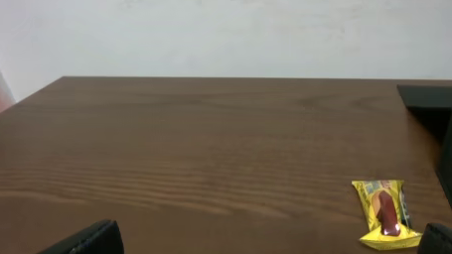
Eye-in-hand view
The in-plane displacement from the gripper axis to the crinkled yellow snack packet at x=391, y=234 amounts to 10.5 centimeters right and 13.1 centimeters down.
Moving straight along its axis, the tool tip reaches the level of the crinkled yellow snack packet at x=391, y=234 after 13.2 centimeters.
